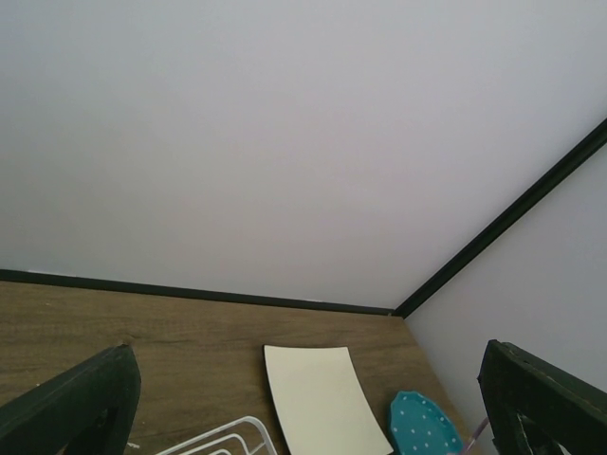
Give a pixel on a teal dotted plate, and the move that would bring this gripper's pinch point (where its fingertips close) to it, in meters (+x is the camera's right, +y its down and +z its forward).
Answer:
(422, 427), offset (0.233, 0.364, 0.654)

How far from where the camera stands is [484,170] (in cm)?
76.8

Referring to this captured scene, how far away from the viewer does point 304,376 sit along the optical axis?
673 millimetres

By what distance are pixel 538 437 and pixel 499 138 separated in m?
0.749

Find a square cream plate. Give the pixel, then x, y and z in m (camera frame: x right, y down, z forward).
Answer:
(318, 398), at (0.019, 0.296, 0.653)

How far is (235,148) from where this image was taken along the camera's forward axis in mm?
530

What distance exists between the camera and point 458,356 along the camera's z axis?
947 mm

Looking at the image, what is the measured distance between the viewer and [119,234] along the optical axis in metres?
0.564

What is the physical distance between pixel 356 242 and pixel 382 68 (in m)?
0.368

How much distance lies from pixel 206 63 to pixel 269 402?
20.15 inches

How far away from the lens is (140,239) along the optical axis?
1.919ft

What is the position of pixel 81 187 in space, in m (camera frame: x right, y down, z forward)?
(-0.301, -0.058, 0.490)

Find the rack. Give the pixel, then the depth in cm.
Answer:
(228, 436), 49.5 cm

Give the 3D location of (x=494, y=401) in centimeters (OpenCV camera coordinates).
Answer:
(4.5, 4.1, 8.8)

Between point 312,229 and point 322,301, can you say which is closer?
point 312,229

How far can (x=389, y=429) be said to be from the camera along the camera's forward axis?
0.691 meters

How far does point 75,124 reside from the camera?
433mm

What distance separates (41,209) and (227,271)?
317mm

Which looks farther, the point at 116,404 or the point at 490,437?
the point at 490,437

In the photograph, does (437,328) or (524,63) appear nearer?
(524,63)
